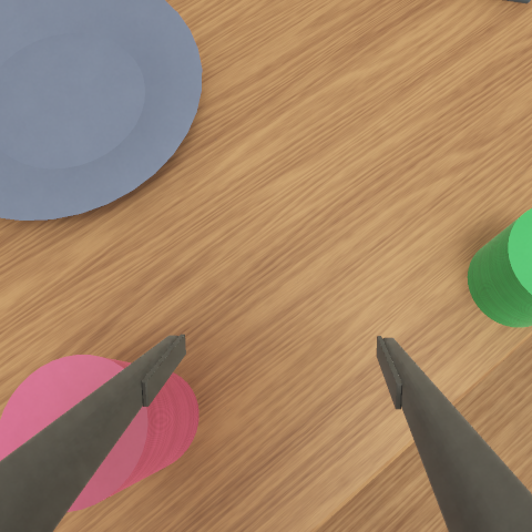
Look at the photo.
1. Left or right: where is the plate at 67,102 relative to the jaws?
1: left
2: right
1: left
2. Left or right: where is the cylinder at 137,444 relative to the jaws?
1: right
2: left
2: left
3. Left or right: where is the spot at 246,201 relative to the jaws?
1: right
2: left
2: left
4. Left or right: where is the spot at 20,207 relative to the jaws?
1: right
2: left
2: left
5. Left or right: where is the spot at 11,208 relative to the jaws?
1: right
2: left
2: left
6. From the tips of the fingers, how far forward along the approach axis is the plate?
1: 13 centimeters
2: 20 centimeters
1: 13 centimeters
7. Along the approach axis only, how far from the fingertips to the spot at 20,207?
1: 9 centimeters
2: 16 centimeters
1: 9 centimeters
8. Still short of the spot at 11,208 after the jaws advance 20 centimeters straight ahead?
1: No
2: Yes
1: No
